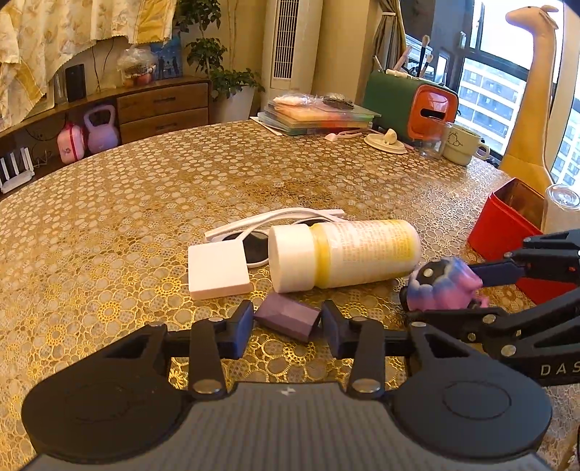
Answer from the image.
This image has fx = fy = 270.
### I'm trying to figure out if point x=96, y=321 or point x=415, y=91 is closer to the camera. Which?
point x=96, y=321

### I'm trying to figure out if point x=488, y=66 or point x=332, y=35 is closer to the camera. Which?
point x=332, y=35

### I'm trying to figure out if point x=267, y=64 or point x=345, y=272 is closer to the camera. Which?
point x=345, y=272

### From point x=488, y=66, how far is point x=415, y=91 in cm? Number only.
273.2

### i need the depth for point x=85, y=186
Measure in cm. Number only.
28.6

### Based on this photo, what's the distance between point x=96, y=321 and point x=332, y=35 in cm? Number only.
188.8

